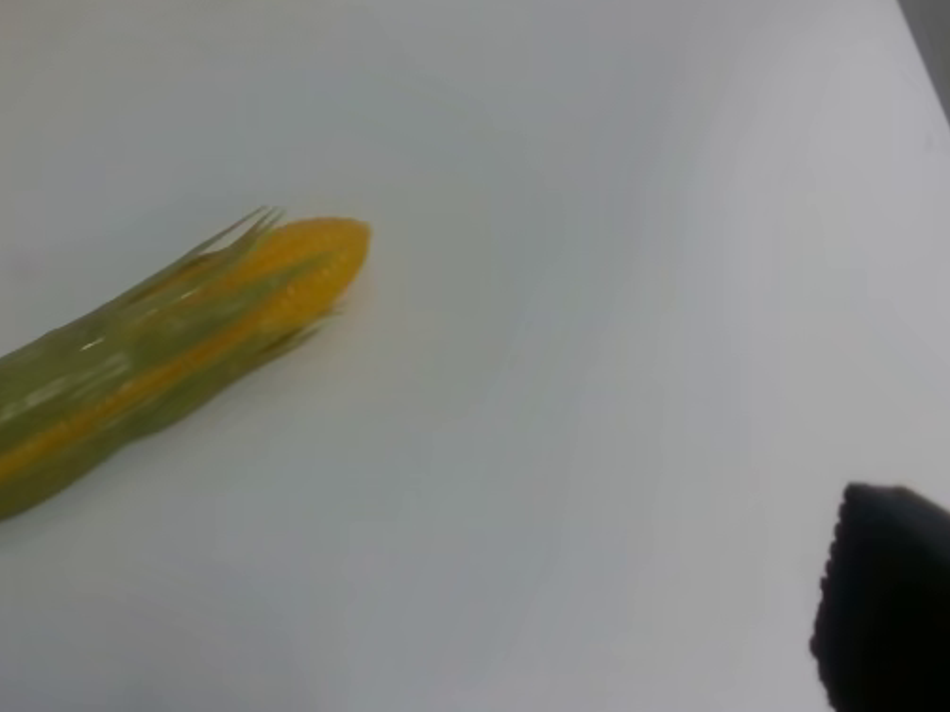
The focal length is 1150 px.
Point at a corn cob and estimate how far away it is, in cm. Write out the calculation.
Location: (121, 367)
Opposite edges: (98, 308), (166, 426)
Apparent size = √((166 − 98)² + (426 − 308)²) = 136 px
Real size ≈ 4.8 cm
Depth = focal length × real size ÷ apparent size = 1150 × 4.8 ÷ 136 = 40.6 cm
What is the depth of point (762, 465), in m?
0.405
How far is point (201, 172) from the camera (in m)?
0.489
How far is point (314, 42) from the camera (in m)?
0.533
